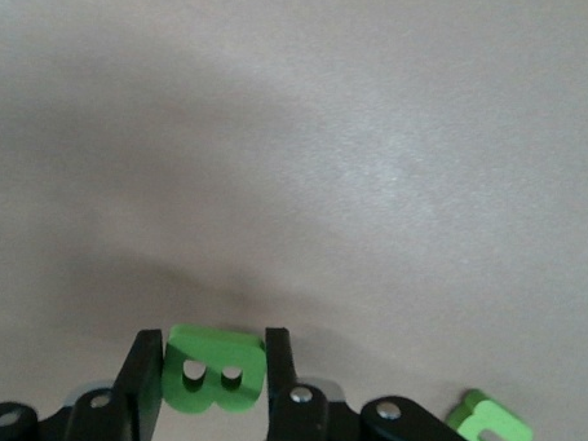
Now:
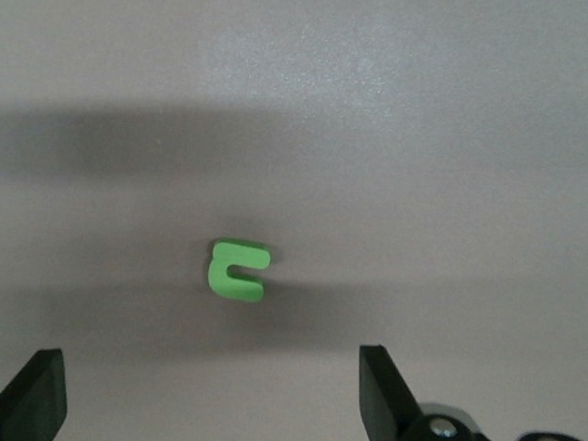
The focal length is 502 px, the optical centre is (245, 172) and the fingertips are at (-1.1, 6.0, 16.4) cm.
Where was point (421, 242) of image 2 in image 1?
out of view
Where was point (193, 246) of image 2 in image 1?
[443, 386]
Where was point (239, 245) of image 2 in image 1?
[506, 412]
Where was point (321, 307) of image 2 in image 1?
out of view
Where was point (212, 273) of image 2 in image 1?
[463, 428]
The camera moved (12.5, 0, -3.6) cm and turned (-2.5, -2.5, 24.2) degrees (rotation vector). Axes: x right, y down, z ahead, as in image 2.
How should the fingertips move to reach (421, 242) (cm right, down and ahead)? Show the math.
In image 1: out of view, so can't triangulate
Depth by eye ≈ 21.4 cm
Right of the camera = (x - centre x) · depth / focal length = (421 - 245) · 21.4 / 502 = 7.5 cm
Down from the camera = (y - centre y) · depth / focal length = (242 - 172) · 21.4 / 502 = 3.0 cm
From the fingertips = (right, down, depth) - fingertips = (7.5, 3.0, 21.4) - (-1.1, 6.0, 16.4) = (8.6, -3.0, 5.0) cm
Would closing now pinch that exact spot? no
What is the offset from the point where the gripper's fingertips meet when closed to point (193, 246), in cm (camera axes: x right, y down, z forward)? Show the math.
In image 1: (443, 386)
Lens distortion: small
Without the rotation = (443, 386) rotated by (2.5, 2.5, -24.2) degrees = (532, 261)
Shift in x = 532 - 193 = 339 px
Pixels from centre = 532 - 245 = 287 px
Depth = (focal length · move right - pixels from centre · move ahead) / shift = (502 · 12.5 - 287 · (-3.6)) / 339 = (6275 - (-1033.2)) / 339 = 7308.2 / 339 = 21.6 cm
Right of the camera = (x - centre x) · depth / focal length = (193 - 245) · 21.6 / 502 = -2.2 cm
Down from the camera = (y - centre y) · depth / focal length = (246 - 172) · 21.6 / 502 = 3.2 cm
From the fingertips = (right, down, depth) - fingertips = (-2.2, 3.2, 21.6) - (-1.1, 6.0, 16.4) = (-1.1, -2.8, 5.2) cm
Would closing now pinch that exact spot? no
